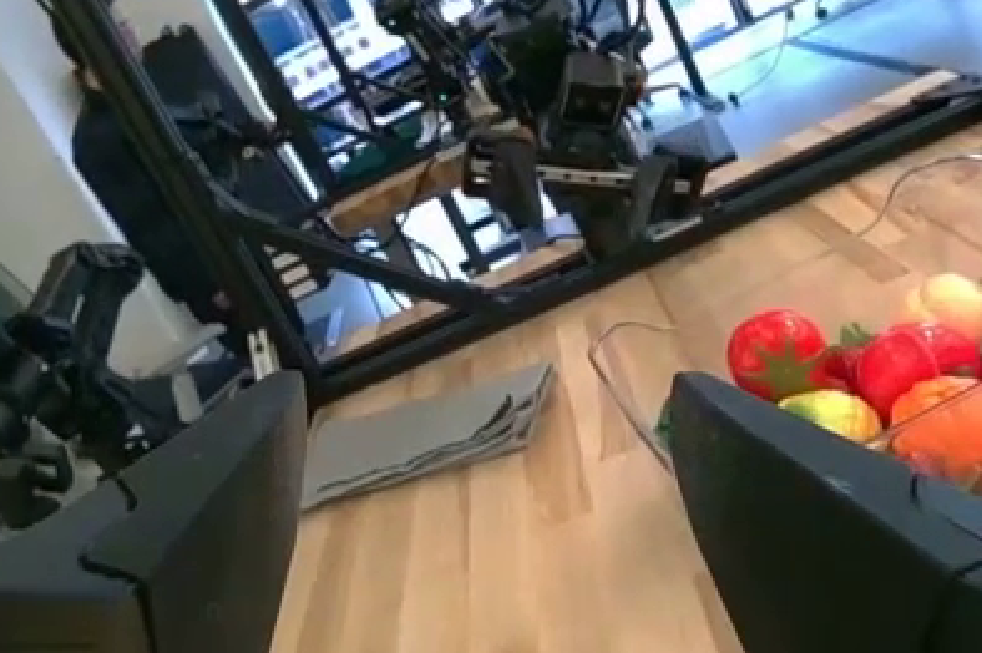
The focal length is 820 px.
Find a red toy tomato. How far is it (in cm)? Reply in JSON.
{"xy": [781, 367], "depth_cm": 45.8}
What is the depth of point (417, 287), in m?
0.871
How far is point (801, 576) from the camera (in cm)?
7.8
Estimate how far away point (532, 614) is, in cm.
45.0
